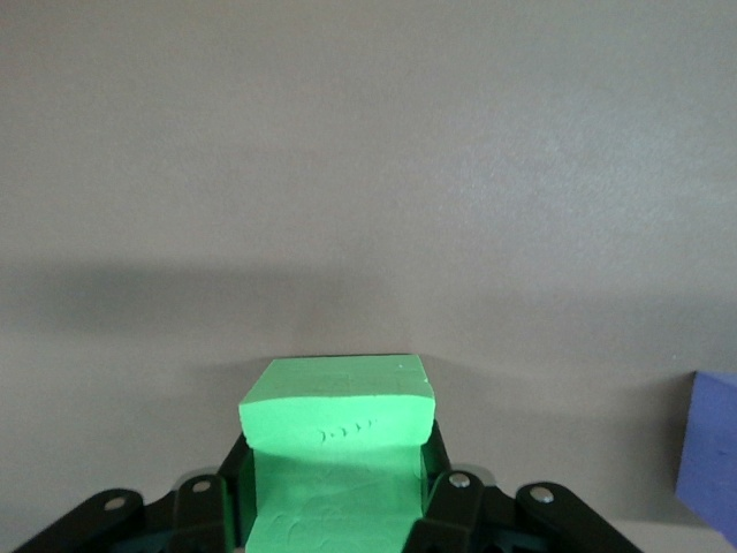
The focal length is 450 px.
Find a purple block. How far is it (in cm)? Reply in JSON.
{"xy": [711, 451], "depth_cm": 18.5}
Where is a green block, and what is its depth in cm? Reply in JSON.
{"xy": [337, 444], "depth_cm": 13.2}
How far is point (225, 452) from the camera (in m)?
0.204
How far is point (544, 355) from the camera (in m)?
0.198
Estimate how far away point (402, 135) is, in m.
0.190
